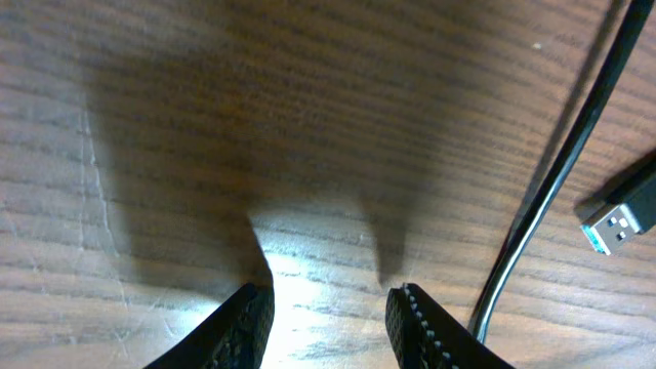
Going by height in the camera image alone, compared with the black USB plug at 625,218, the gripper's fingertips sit lower.
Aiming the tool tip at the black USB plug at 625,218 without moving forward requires 0.095 m to the right and 0.016 m up.
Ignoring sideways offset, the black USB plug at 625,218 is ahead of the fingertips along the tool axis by 0.019 m.
